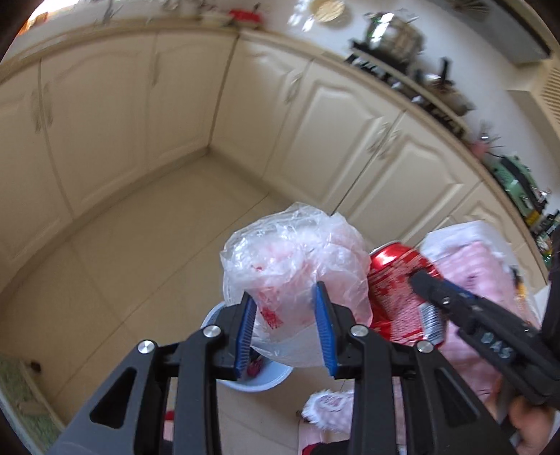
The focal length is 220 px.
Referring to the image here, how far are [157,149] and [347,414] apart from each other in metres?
1.171

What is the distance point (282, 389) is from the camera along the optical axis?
629mm

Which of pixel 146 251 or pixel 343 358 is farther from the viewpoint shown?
pixel 146 251

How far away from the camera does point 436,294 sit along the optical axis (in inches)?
4.91

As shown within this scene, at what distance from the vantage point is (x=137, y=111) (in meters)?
0.650

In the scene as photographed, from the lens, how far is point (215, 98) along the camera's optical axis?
3.244ft

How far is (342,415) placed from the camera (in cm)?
29.2

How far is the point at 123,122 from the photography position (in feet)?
2.028

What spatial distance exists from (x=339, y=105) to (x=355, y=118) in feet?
0.261

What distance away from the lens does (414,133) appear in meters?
0.658

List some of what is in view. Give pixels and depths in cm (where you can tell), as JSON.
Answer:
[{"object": "bin", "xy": [252, 380]}, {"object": "plastic bag", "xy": [294, 259], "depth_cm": 11.9}]

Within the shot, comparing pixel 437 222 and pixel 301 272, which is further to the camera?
pixel 437 222

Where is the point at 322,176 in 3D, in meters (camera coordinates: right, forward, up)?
(0.191, 0.979, 0.232)

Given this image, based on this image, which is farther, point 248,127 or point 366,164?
point 248,127

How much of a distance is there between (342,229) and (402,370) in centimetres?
9.4

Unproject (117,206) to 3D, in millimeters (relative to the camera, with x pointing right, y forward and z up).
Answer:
(-777, 850, 106)

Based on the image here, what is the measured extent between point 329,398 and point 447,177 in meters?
0.835

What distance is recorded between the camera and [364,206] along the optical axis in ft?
3.096
